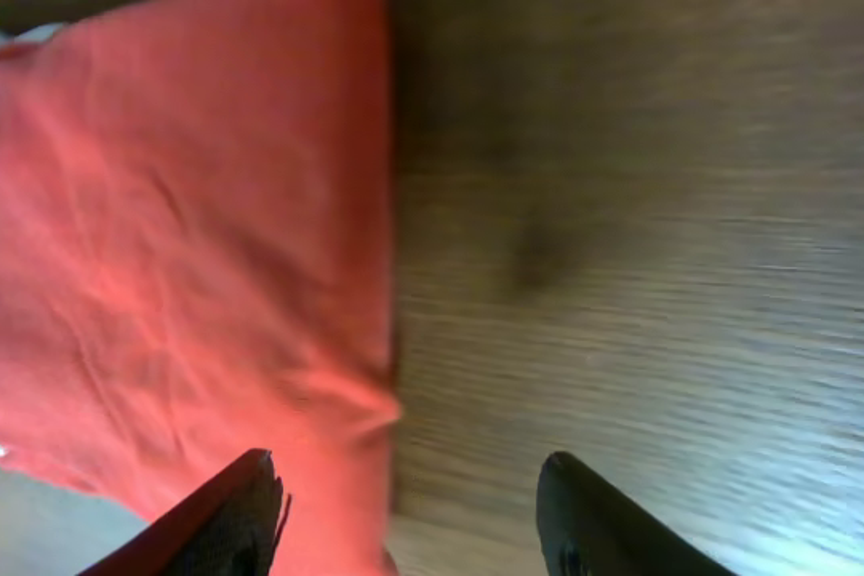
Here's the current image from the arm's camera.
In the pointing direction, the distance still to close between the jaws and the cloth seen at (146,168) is 7.3 centimetres.
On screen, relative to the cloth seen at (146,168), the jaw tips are lower.
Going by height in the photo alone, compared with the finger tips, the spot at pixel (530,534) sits lower.
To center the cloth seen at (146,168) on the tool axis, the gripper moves 7.3 centimetres left and 4.1 centimetres up.
